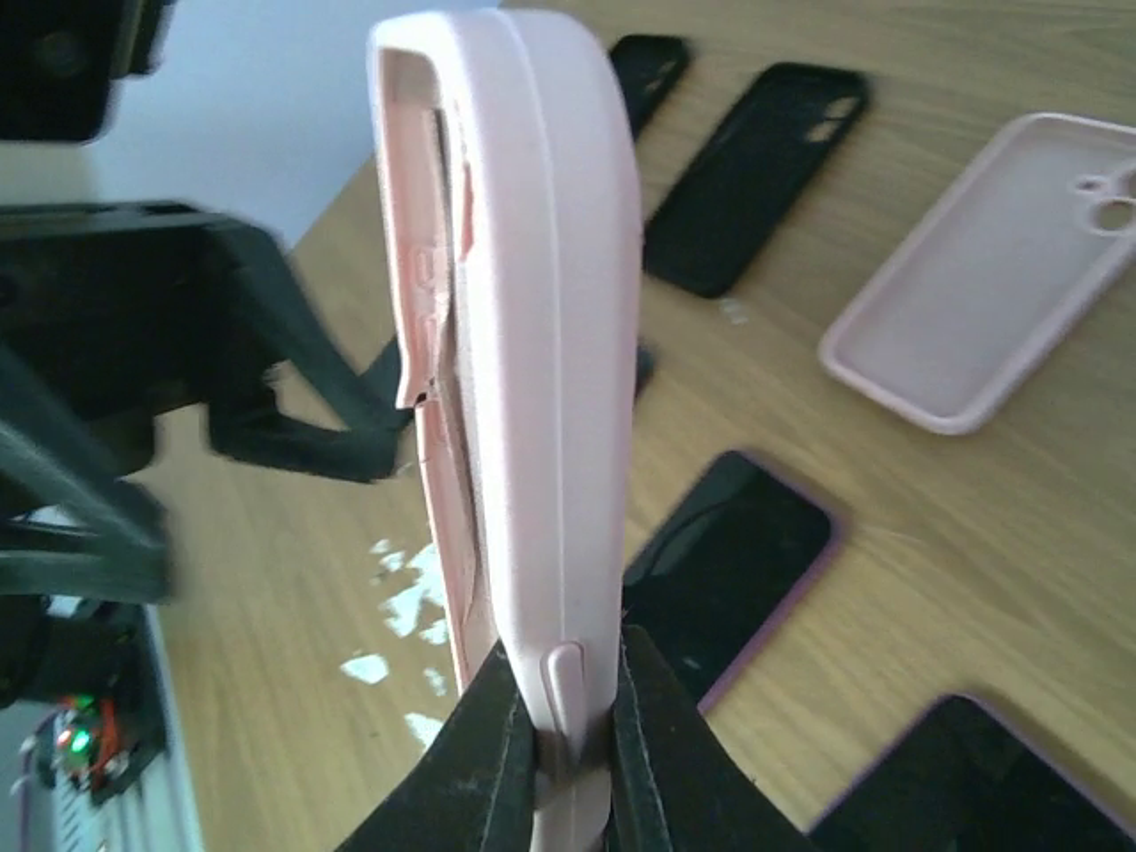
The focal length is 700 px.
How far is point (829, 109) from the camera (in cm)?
38.6
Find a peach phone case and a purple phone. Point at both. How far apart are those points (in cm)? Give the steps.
Peach phone case: at (1032, 231), depth: about 29.8 cm
Purple phone: at (742, 545), depth: about 30.4 cm
Offset in the image plane: about 18.5 cm
Depth offset = 30.4 - 29.8 = 0.6 cm
Distance = sqrt(offset in the image plane^2 + depth offset^2) = sqrt(18.5^2 + 0.6^2) = 18.5 cm
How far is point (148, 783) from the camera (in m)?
0.463
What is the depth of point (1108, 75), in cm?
31.3
